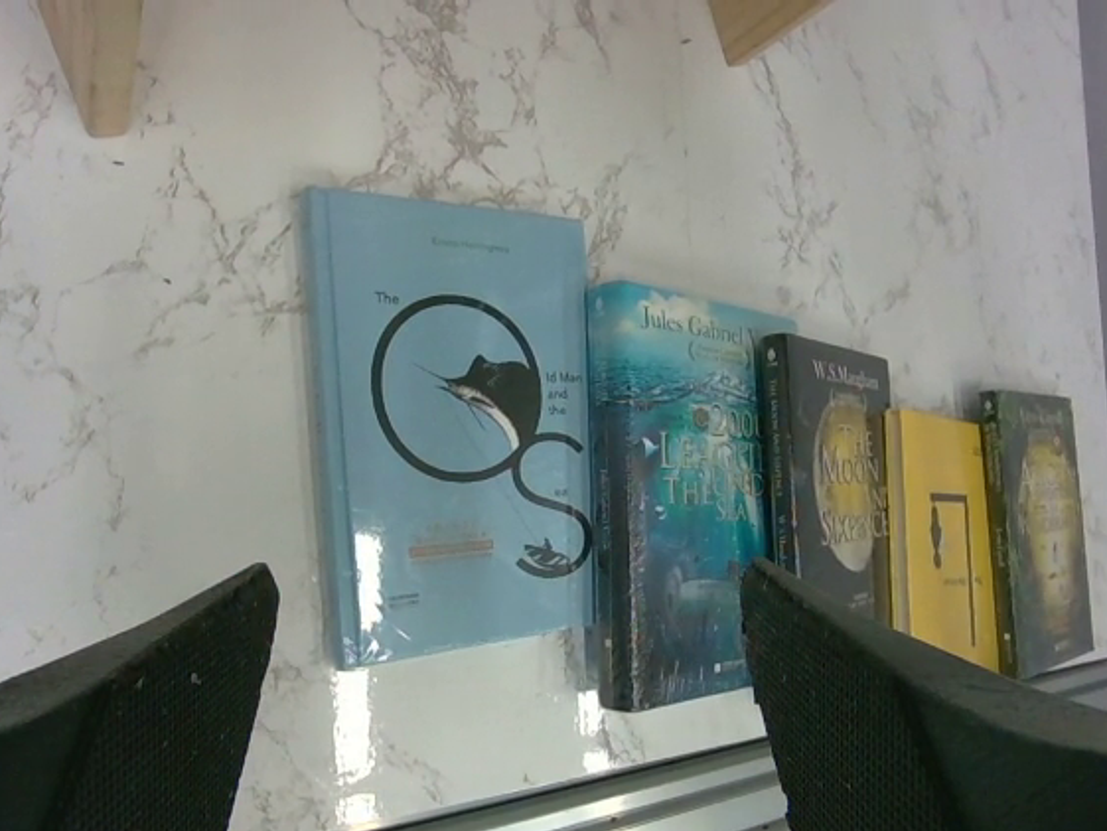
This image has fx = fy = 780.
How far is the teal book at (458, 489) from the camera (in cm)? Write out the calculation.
True size ≈ 21.3 cm
Endpoints: (440, 203), (469, 645)
Apparent size = sqrt((469 - 440)^2 + (645 - 203)^2) = 443 px
Distance from the camera = focal length * true size / apparent size = 780 * 21.3 / 443 = 37.5 cm
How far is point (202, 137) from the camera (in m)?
0.334
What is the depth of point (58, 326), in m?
0.303
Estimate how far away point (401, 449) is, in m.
0.355
